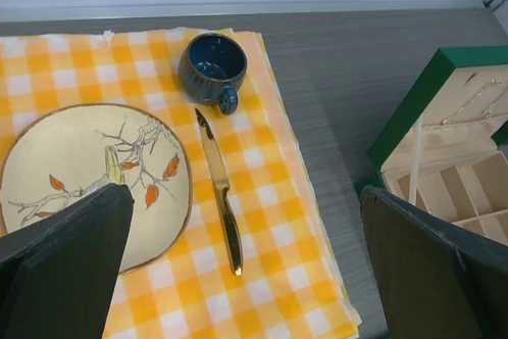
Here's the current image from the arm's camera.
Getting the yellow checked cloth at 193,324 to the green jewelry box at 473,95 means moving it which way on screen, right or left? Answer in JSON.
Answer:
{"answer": "right"}
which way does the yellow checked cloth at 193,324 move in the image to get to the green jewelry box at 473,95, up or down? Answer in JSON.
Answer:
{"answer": "up"}
